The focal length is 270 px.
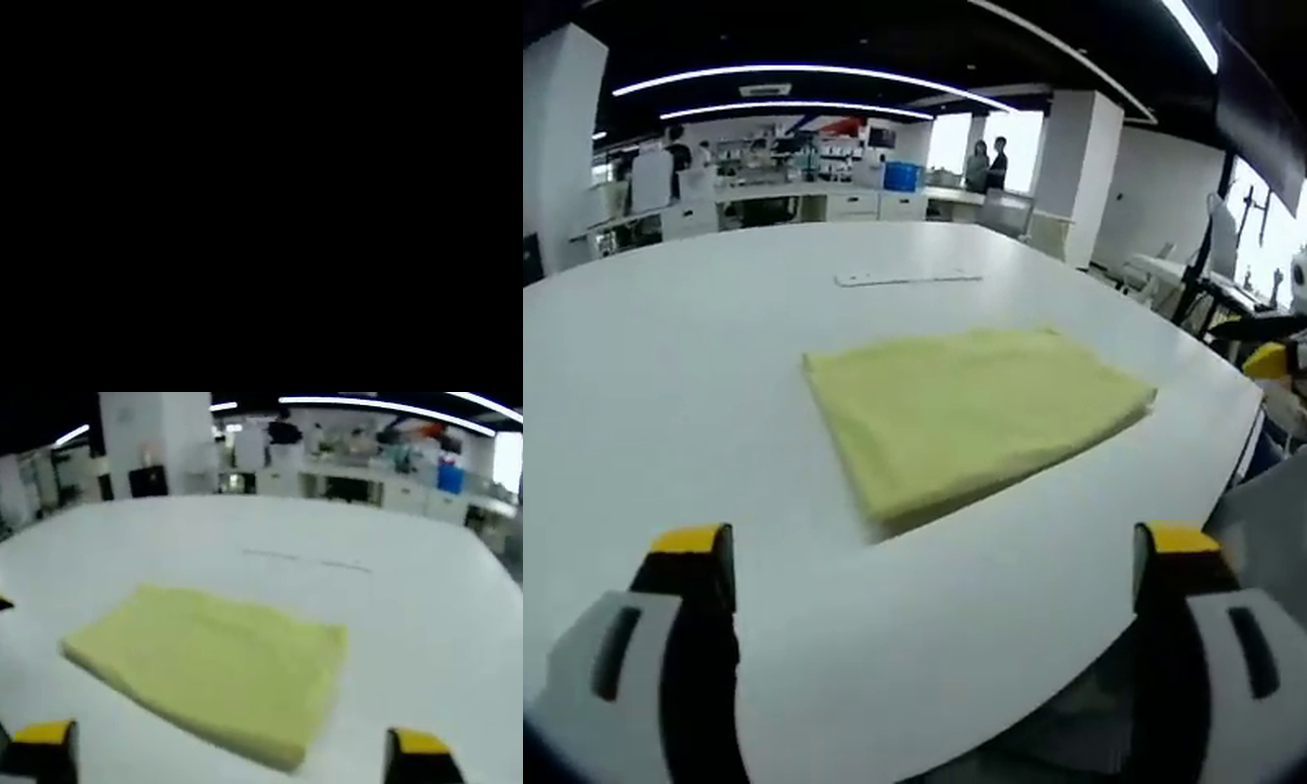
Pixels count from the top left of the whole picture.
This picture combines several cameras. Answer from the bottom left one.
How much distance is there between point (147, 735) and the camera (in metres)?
0.225

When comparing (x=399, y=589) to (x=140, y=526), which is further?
(x=140, y=526)

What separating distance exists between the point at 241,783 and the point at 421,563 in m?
0.596

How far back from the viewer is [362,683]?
286 mm

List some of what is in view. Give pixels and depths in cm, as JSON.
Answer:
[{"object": "garment", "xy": [212, 669], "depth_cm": 30.7}]

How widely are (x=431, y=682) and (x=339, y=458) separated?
151.19 inches

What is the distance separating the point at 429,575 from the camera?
0.520 metres

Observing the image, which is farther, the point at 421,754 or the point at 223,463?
the point at 223,463

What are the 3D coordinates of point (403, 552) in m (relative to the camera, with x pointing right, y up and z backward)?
(0.367, 0.096, -0.630)

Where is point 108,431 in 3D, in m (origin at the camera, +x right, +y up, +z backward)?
(-1.755, 1.936, -2.487)

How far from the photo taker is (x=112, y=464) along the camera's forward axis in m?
2.699

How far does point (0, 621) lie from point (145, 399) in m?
2.886

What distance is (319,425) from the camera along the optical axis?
6026mm

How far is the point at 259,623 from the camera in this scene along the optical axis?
38.0 centimetres

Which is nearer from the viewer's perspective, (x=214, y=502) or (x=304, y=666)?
(x=304, y=666)

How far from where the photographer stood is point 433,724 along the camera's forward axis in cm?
22.4

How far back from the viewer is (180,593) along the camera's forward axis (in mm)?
459

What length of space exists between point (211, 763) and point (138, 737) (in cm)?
8.1
